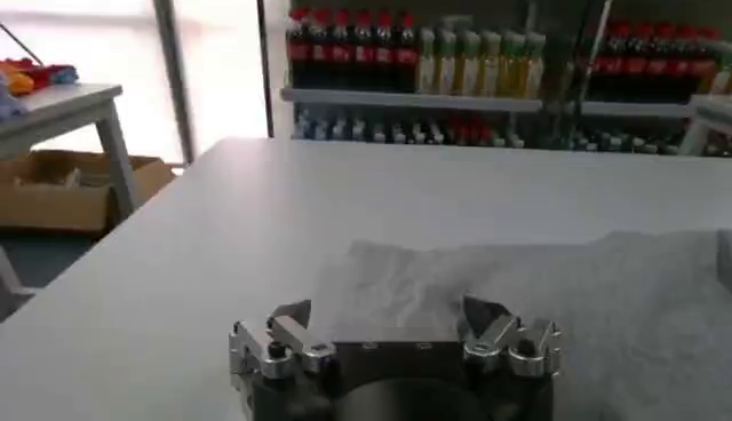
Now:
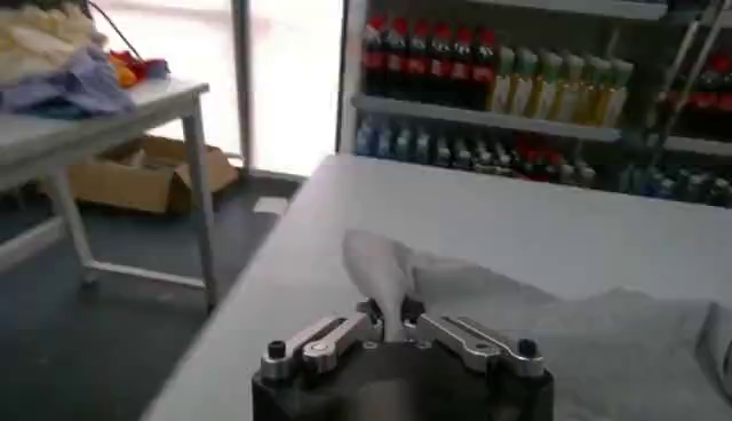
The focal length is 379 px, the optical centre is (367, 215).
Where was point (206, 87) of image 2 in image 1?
[118, 89]
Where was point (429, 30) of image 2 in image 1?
[352, 17]
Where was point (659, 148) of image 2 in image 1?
[577, 114]
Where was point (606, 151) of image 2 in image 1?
[533, 122]
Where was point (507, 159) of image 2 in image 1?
[441, 138]
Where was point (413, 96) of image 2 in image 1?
[342, 85]
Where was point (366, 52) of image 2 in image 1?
[290, 44]
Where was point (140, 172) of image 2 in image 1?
[72, 190]
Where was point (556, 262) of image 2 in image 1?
[434, 212]
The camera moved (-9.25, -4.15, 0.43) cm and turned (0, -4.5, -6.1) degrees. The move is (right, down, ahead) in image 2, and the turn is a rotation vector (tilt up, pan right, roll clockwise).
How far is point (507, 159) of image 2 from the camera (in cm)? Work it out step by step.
Same point in image 1: (441, 138)
Lens distortion: small
With the camera's turn undone = (441, 138) rotated by (0, 4.5, 6.1) degrees = (480, 147)
Parallax in x = 480 - 507 = -27 px
Pixels from centre = 480 - 367 = 113 px
Depth = (focal length × move right - pixels from centre × move ahead) / parallax = (379 × (-9.25) - 113 × 0.43) / (-27) = (-3505.75 - 48.59) / (-27) = -3554.34 / (-27) = 131.6 cm
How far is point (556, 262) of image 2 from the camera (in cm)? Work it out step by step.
Same point in image 1: (434, 212)
Lens distortion: small
With the camera's turn undone = (434, 212) rotated by (0, 4.5, 6.1) degrees = (465, 221)
Parallax in x = 465 - 556 = -91 px
Pixels from centre = 465 - 367 = 98 px
Depth = (focal length × move right - pixels from centre × move ahead) / parallax = (379 × (-9.25) - 98 × 0.43) / (-91) = (-3505.75 - 42.14) / (-91) = -3547.89 / (-91) = 39.0 cm
